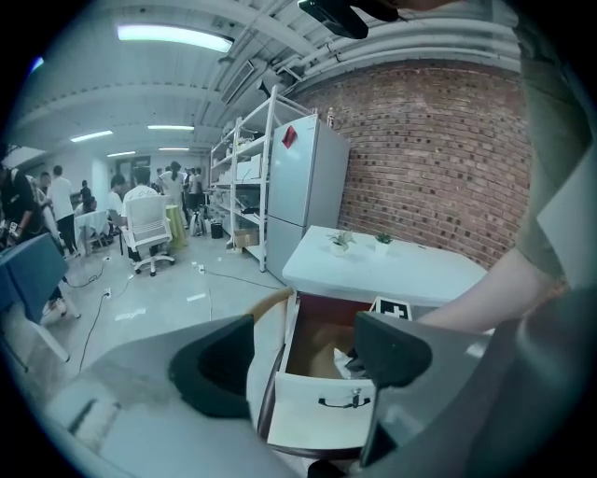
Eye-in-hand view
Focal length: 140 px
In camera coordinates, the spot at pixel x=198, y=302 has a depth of 99.0 cm.
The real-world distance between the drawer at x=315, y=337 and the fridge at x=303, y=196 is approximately 87.6 cm.
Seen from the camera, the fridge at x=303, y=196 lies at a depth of 100.1 cm.
